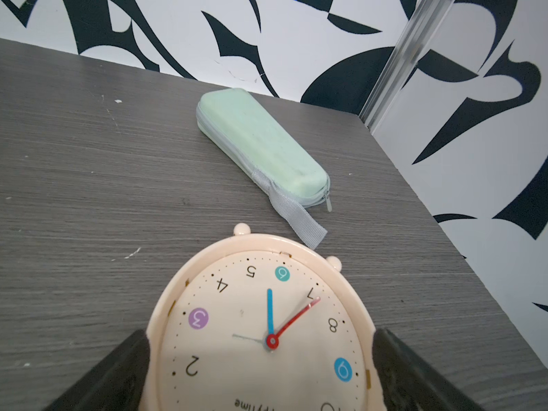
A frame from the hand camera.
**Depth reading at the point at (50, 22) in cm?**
32.3 centimetres or so.

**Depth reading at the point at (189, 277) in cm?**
12.8 centimetres or so.

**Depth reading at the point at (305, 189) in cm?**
21.3 centimetres or so.

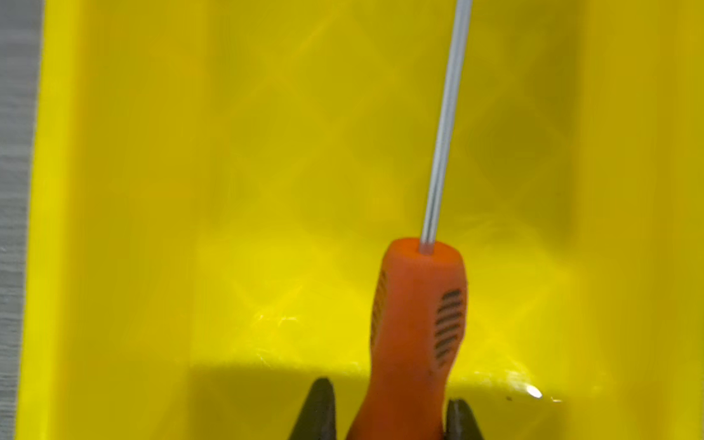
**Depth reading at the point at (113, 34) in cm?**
12.8 centimetres or so.

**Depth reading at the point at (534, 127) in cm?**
16.1 centimetres or so.

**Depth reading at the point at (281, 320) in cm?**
18.8 centimetres or so.

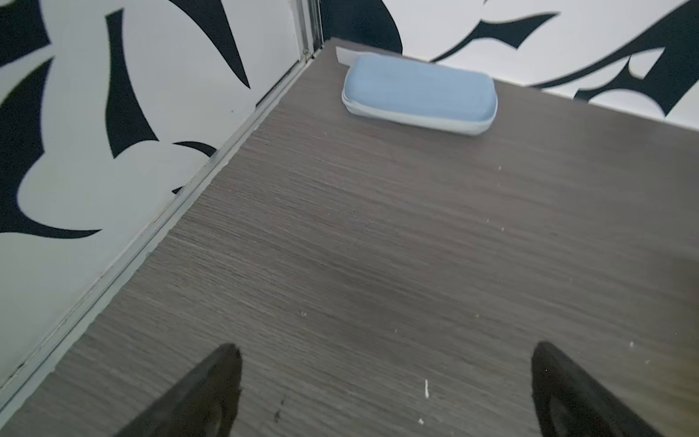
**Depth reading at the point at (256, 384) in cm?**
21.3 centimetres or so.

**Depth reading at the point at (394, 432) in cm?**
19.6 centimetres or so.

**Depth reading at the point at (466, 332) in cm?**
22.4 centimetres or so.

